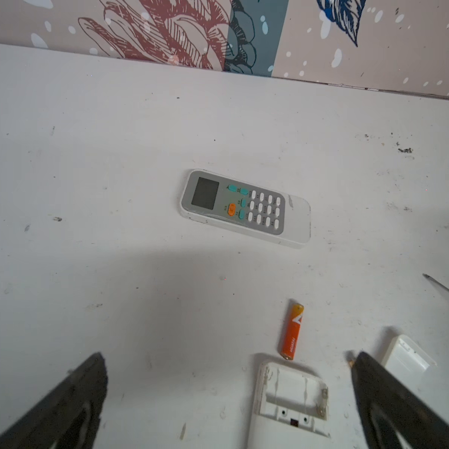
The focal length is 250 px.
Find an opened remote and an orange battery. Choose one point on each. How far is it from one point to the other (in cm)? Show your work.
Opened remote: at (291, 406), depth ≈ 18.5 cm
Orange battery: at (291, 331), depth ≈ 21.0 cm
Difference across the image ≈ 4.2 cm
Depth difference = 21.0 - 18.5 = 2.5 cm
Distance = √(difference across the image² + depth difference²) = √(4.2² + 2.5²) = 4.9 cm
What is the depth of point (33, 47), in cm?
38.2
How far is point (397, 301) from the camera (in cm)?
25.1
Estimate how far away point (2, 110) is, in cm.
28.3
